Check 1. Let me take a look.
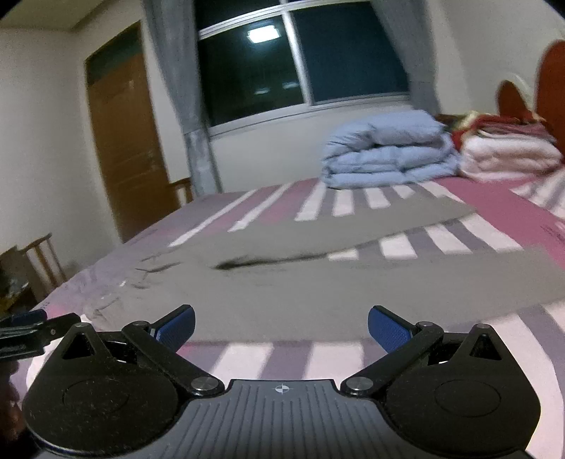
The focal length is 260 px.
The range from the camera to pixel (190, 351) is 29.4 centimetres.
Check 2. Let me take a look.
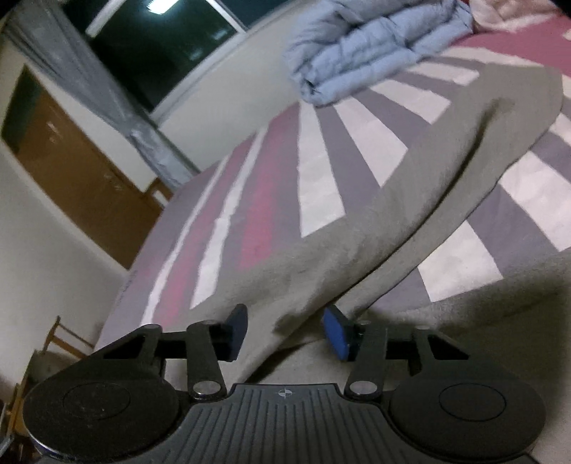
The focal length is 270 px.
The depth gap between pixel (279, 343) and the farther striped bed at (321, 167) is 21.6 centimetres.
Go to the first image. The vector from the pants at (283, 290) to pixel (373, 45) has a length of 193.8 centimetres.
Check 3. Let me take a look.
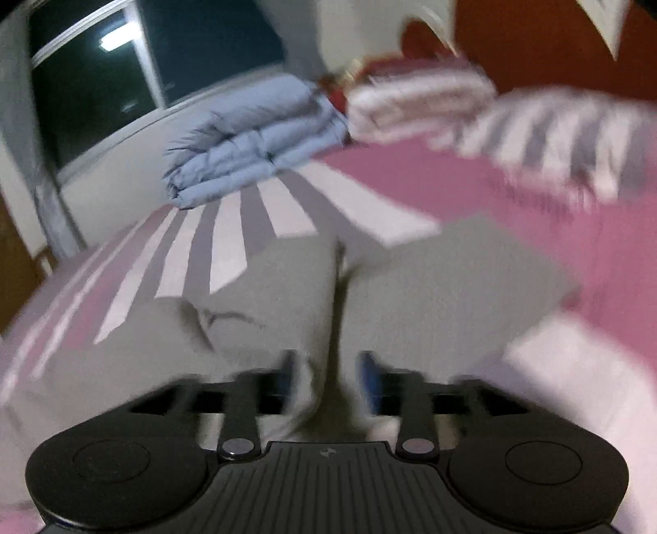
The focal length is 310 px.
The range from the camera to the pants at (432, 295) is 23.6 centimetres.
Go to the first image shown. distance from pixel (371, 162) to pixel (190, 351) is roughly 86.0 centimetres
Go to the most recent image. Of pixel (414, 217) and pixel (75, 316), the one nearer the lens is pixel (414, 217).
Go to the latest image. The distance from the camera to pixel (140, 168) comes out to 138.0 centimetres.
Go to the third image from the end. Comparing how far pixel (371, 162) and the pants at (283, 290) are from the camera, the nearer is the pants at (283, 290).
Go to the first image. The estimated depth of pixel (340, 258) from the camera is 44.9 centimetres.
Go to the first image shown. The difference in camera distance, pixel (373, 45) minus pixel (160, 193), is -59.0 centimetres.
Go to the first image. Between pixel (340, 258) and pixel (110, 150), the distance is 245.8 centimetres.
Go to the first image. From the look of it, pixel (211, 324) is 34.2 centimetres from the camera.
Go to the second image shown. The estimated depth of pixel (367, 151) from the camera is 33.5 centimetres.
